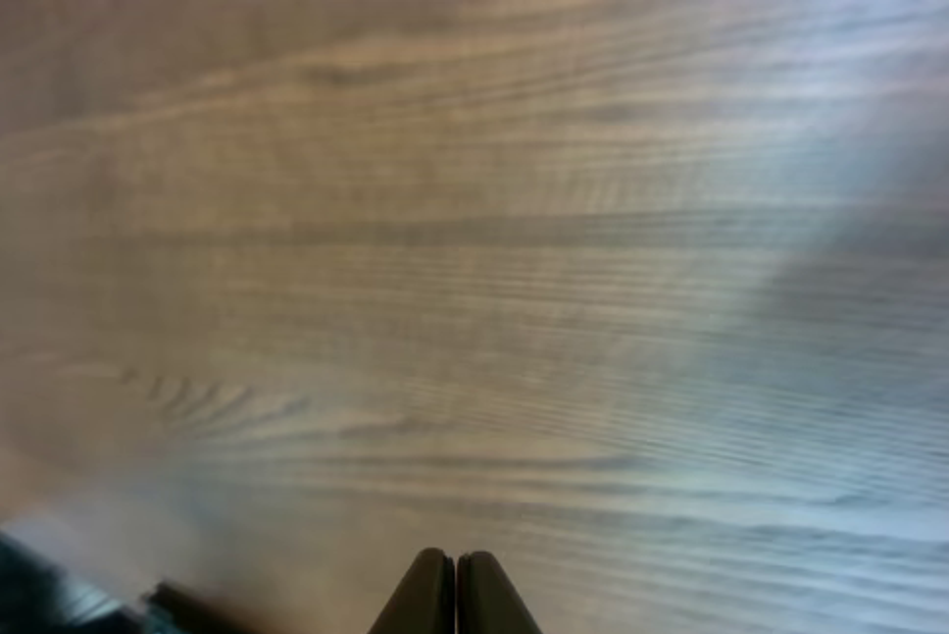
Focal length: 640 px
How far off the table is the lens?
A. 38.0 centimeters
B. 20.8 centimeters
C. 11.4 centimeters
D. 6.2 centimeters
B
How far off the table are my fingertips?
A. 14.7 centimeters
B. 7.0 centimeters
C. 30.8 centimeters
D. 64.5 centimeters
A
